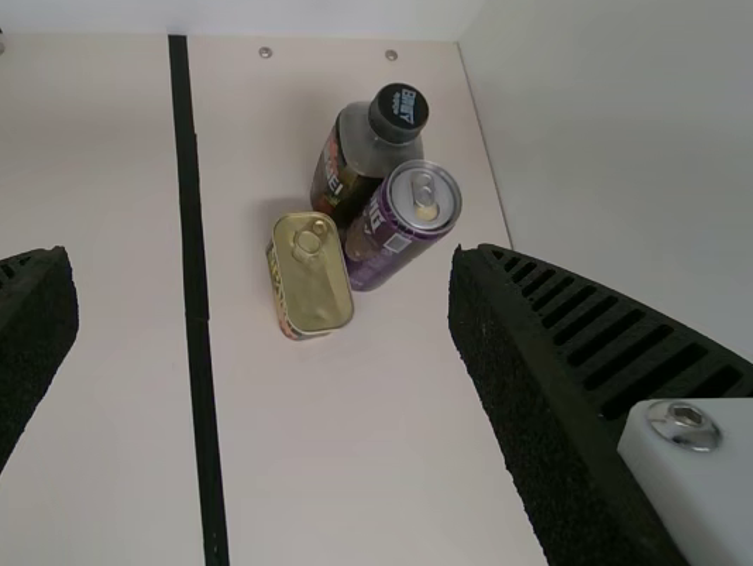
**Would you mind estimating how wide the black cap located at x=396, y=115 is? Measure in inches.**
~1.5 inches.

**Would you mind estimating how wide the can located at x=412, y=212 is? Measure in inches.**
~2.0 inches.

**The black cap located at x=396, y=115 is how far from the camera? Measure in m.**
~0.379 meters.

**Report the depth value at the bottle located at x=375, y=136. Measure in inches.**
~15.6 inches.

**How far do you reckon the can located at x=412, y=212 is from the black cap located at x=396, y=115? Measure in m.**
~0.068 meters.

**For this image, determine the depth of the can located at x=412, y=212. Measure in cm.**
~37.1 centimeters.

